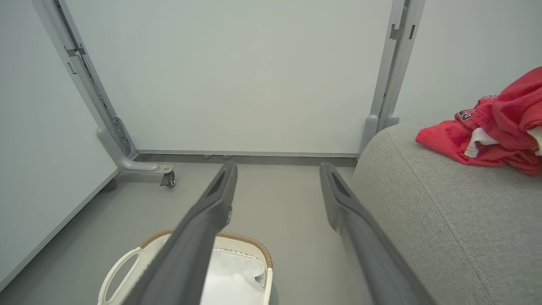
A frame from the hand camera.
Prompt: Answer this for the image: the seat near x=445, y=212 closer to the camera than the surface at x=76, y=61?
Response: yes

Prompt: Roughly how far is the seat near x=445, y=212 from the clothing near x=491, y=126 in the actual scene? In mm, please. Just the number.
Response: 135

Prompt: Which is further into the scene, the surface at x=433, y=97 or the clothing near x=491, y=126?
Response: surface at x=433, y=97

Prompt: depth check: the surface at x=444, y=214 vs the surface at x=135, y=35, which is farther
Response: surface at x=135, y=35

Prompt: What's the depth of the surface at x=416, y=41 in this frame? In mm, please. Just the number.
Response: 575

